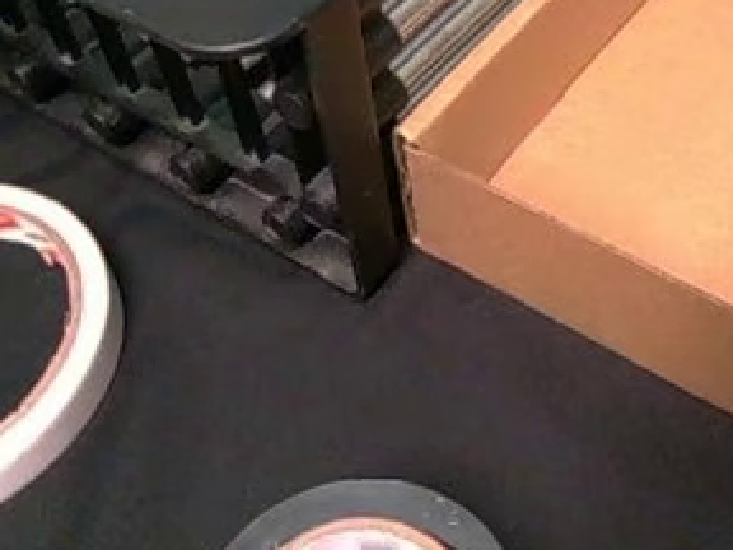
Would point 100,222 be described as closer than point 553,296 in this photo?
No

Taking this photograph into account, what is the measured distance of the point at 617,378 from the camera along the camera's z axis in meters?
0.224

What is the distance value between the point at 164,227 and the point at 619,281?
0.407ft

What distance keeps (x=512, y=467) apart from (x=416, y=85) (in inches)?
3.55

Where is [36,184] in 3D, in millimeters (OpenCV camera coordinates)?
(-87, -24, 288)

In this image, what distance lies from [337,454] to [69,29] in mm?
138

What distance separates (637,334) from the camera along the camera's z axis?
0.216m

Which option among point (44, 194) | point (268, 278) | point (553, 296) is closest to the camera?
point (553, 296)

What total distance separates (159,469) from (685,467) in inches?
4.51

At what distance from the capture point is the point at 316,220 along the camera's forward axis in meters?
0.238

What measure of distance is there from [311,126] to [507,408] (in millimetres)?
75

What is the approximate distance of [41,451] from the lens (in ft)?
0.749

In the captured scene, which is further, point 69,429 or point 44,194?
point 44,194

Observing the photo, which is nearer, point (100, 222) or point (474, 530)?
point (474, 530)

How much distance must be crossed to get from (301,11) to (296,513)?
3.68 inches

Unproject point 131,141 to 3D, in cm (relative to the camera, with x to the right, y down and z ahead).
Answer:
(-6.3, -3.6, 28.7)

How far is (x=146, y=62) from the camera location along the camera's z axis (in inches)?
11.10

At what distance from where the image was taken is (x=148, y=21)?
182 mm

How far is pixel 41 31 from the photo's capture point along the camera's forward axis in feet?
0.961

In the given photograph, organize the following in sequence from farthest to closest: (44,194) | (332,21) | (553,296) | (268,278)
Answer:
(44,194) → (268,278) → (553,296) → (332,21)

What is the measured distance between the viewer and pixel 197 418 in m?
0.234

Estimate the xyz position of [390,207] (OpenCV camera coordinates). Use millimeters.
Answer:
(6, -16, 237)

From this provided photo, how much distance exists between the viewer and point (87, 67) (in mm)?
284
